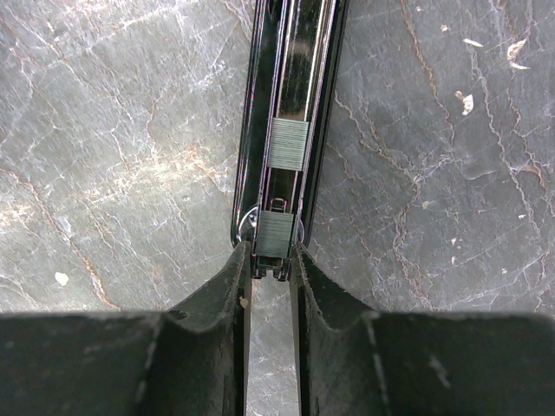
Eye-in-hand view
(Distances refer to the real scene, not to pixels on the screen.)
Operator: Between the spot at pixel (245, 52) and the spot at pixel (282, 123), how far is it? Reply in plain English.
Robot: Just about 0.032 m.
Operator: Quick one: depth of the spot at pixel (486, 116)? Reply in plain English.
Robot: Approximately 0.142 m.
Operator: Determine the additional camera distance of the spot at pixel (214, 237) over the spot at pixel (245, 52). Reply in plain English.
Robot: Around 0.029 m deeper.
